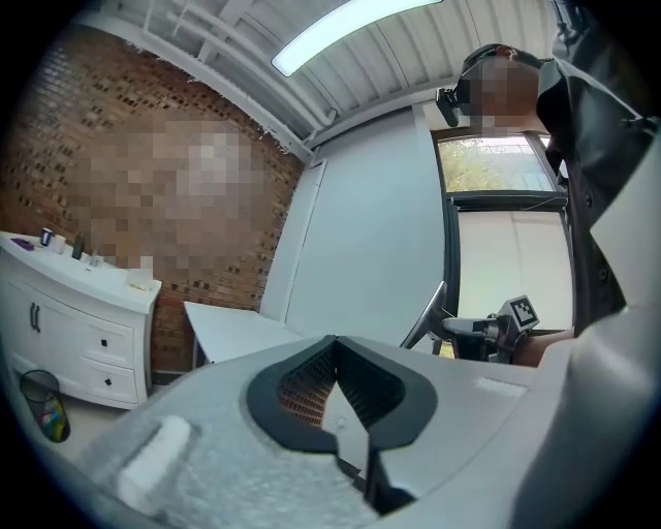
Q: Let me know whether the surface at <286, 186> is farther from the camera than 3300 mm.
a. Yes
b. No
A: b
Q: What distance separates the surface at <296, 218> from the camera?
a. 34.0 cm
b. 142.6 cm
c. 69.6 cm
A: b
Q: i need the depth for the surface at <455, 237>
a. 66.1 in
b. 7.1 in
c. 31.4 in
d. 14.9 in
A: c
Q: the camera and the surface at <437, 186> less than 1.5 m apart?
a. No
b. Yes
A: b
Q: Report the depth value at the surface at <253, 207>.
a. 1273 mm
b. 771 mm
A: a
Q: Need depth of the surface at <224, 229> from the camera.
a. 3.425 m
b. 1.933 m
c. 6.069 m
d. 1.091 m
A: d
